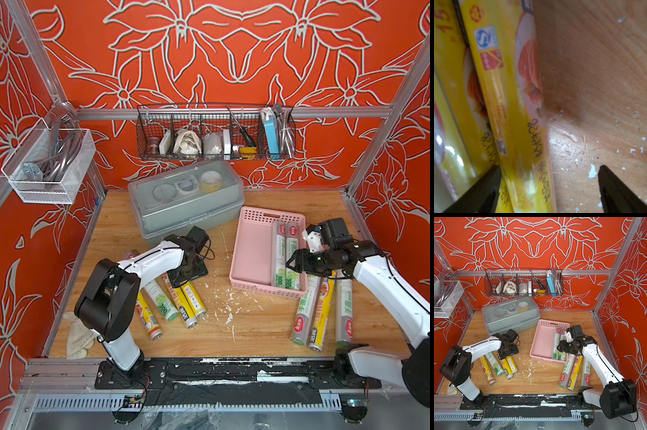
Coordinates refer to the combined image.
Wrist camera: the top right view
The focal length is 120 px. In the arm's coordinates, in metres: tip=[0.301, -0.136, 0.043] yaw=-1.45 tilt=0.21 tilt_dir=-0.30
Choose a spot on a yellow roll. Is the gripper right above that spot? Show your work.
Yellow roll: at (515, 129)
Spot straight below the gripper: (547, 170)
Gap right in the image ≈ -0.021 m
Gap up in the image ≈ 0.039 m
Image right, in the arm's axes = (cos(yaw), sin(yaw)) = (cos(-1.45), sin(-1.45)) = (0.121, -0.993)
Image up, in the arm's axes = (-sin(yaw), cos(yaw)) = (0.993, 0.121)
Move = gap right * image right + gap up * image up = -0.021 * (0.121, -0.993) + 0.039 * (0.993, 0.121) = (0.036, 0.026) m
Target = tip + move = (0.301, -0.136) + (0.036, 0.026) = (0.337, -0.110) m
Length of the move = sqrt(0.036^2 + 0.026^2) = 0.044 m
Lined up (within 0.02 m)? 0.044 >= 0.02, so no
